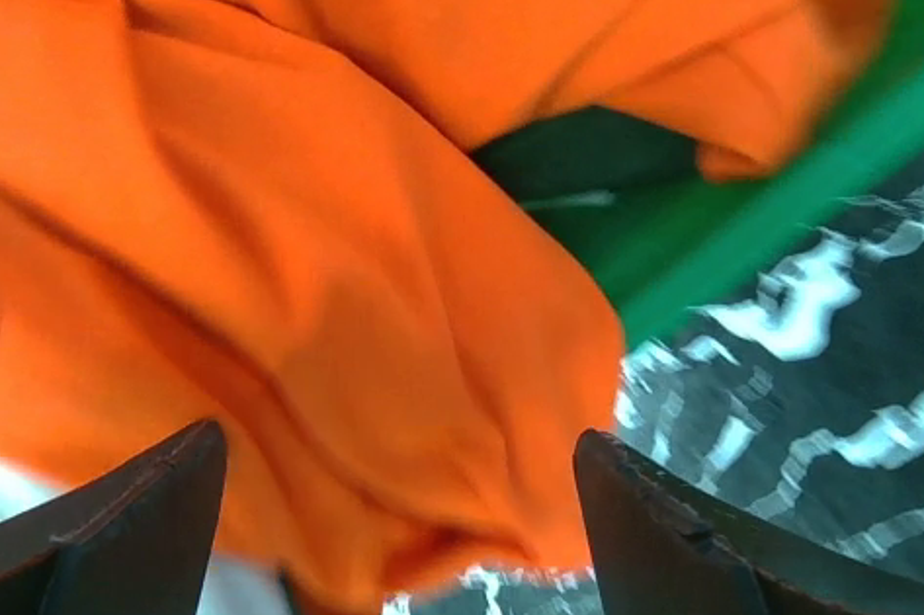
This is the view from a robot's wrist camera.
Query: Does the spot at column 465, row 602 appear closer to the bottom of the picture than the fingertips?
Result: Yes.
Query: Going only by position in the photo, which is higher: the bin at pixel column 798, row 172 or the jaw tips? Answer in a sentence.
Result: In the photo, the bin at pixel column 798, row 172 appears higher than the jaw tips.
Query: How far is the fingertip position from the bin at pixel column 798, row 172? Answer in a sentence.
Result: From the fingertips, the distance to the bin at pixel column 798, row 172 comes to 10.7 centimeters.
